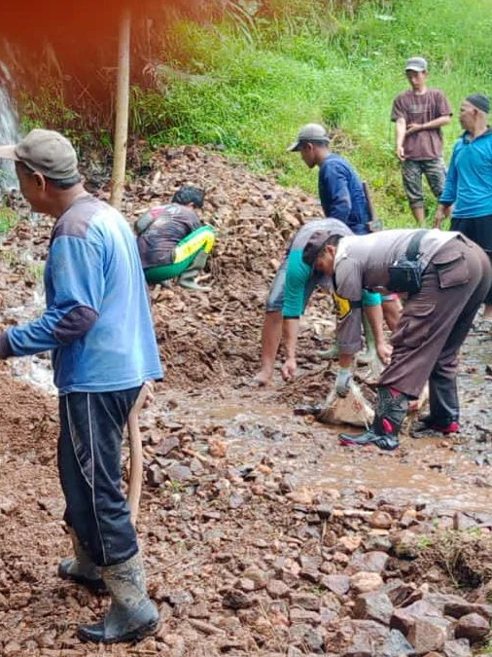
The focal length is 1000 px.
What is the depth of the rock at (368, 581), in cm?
430.5
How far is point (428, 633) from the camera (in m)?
3.71
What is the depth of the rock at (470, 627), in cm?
380.9
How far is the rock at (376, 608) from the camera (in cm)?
399.0
